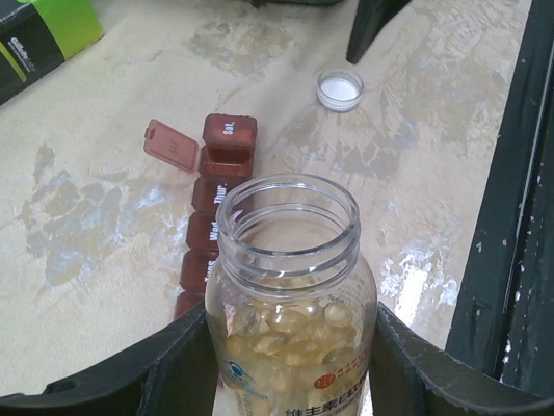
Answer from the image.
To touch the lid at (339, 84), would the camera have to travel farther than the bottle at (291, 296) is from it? yes
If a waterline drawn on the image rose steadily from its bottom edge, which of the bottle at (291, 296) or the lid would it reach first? the bottle
